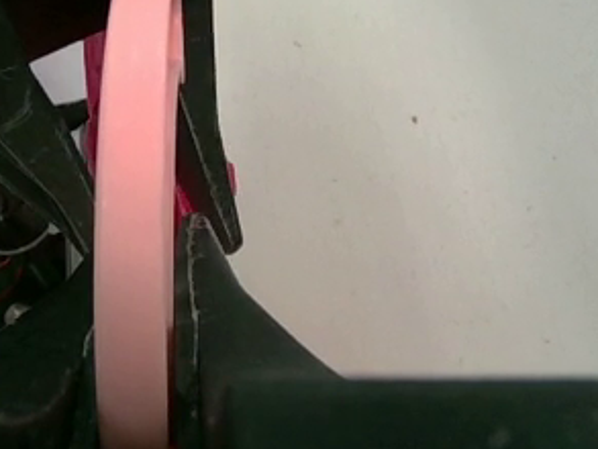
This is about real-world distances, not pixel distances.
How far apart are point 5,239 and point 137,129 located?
494 mm

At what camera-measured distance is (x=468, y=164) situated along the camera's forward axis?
0.60 meters

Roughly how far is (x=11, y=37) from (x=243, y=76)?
1.628 feet

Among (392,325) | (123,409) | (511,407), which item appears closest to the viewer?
(511,407)

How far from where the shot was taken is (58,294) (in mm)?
102

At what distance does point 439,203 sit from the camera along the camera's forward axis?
23.13 inches

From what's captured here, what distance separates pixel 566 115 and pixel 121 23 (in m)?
0.57

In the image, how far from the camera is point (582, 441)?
3.6 centimetres

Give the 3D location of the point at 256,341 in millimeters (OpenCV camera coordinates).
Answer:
(-5, 13, 90)

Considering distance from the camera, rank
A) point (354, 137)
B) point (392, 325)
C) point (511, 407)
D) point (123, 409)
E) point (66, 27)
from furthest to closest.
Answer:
1. point (354, 137)
2. point (392, 325)
3. point (66, 27)
4. point (123, 409)
5. point (511, 407)

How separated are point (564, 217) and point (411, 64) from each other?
0.557 feet

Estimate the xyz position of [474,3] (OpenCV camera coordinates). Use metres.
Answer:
(0.146, -0.186, 0.677)

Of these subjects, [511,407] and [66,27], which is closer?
[511,407]

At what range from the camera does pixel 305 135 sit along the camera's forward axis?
0.62 metres

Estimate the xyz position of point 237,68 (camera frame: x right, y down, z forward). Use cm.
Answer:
(-5.1, -13.0, 65.9)

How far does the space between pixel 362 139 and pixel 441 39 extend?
0.12 meters

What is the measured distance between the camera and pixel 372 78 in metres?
0.65

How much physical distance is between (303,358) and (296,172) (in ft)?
1.71

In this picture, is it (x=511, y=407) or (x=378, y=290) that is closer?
(x=511, y=407)

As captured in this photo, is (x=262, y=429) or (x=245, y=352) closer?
(x=262, y=429)

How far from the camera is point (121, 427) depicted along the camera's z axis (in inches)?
3.35

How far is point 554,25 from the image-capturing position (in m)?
0.66

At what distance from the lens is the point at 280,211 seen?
592 millimetres
